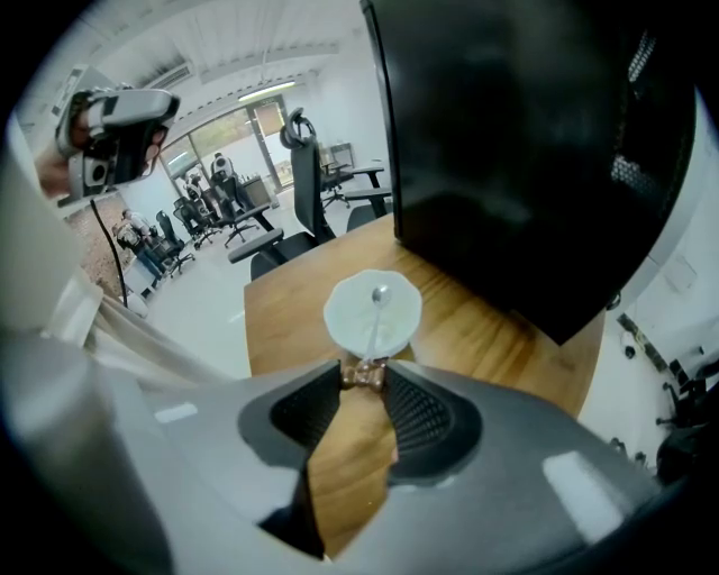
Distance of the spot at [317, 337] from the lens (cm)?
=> 25.9 cm
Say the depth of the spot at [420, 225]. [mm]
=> 296 mm
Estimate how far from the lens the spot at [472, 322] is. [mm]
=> 224 mm
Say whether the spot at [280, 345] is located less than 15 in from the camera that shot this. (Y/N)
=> Y
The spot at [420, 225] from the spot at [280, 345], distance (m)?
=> 0.327 m
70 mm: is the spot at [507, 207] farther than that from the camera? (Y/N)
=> Y
